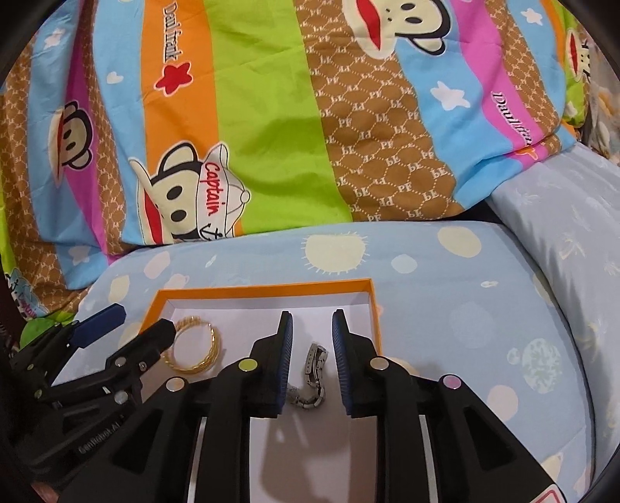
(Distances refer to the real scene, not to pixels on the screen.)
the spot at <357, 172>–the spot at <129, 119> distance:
39 cm
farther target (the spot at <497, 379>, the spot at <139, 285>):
The spot at <139, 285>
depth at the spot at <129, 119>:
26 cm
